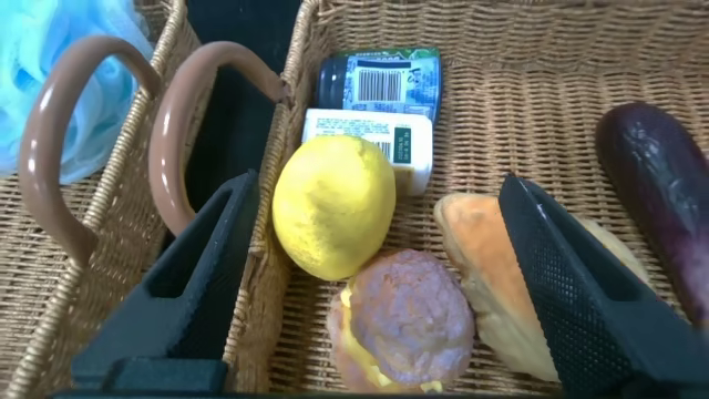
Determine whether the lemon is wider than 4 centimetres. yes
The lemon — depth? approximately 16.4 centimetres
